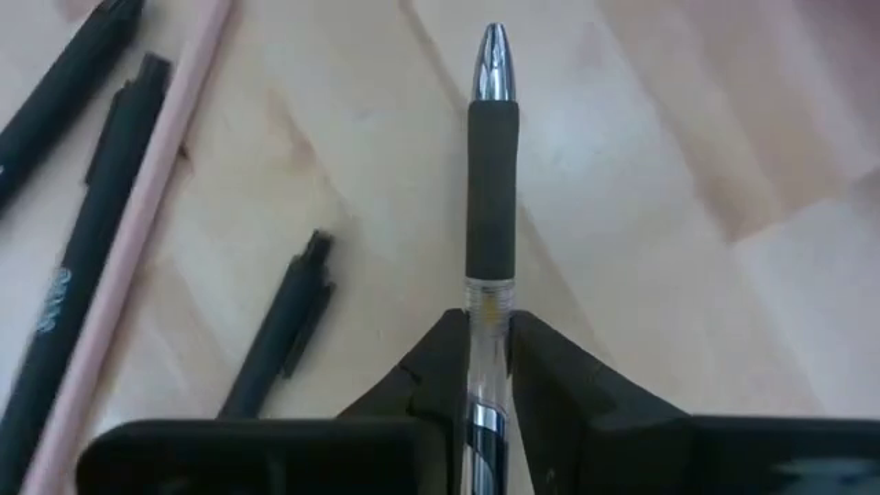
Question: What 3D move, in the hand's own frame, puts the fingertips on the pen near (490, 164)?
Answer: Right by 0.1 cm / up by 3.8 cm / forward by 1.0 cm.

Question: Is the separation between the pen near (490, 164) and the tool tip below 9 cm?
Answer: Yes.

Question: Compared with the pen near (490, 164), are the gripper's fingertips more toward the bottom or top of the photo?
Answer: Bottom.

